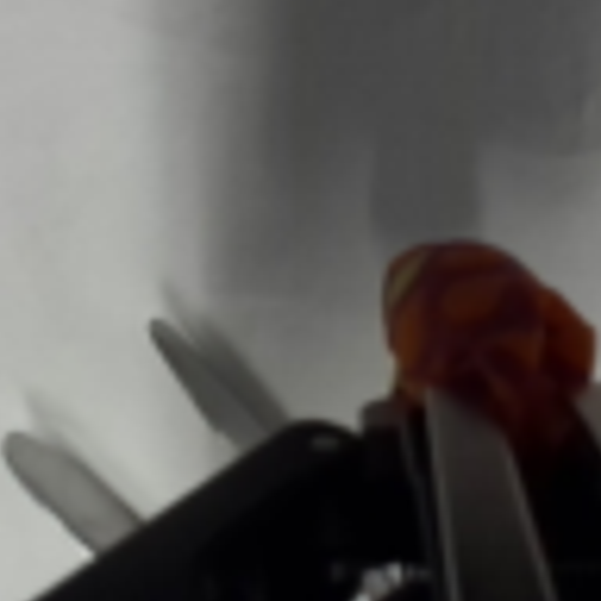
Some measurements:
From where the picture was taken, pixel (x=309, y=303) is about 244 mm away.
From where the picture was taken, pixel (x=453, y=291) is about 129 mm away.
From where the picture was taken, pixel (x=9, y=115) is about 232 mm away.
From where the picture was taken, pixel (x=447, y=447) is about 102 mm away.
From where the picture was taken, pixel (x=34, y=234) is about 241 mm away.
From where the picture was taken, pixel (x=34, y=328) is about 247 mm away.
